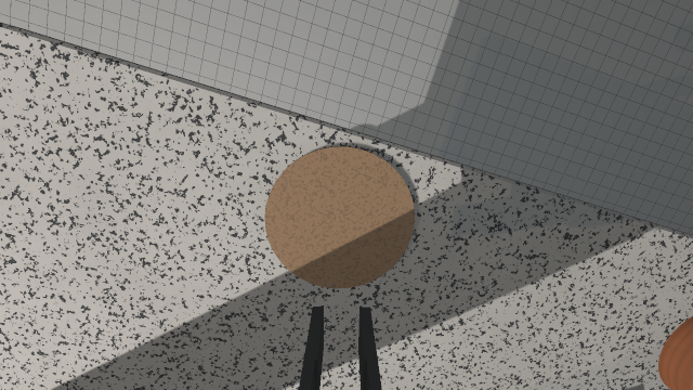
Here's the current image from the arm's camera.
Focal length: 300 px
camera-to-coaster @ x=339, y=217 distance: 7.4 in
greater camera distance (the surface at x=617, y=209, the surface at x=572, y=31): the surface at x=617, y=209
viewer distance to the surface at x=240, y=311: 8.1 in
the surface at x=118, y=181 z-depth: 7.0 in
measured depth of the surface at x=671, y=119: 38.6 in
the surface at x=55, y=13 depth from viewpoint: 32.4 in
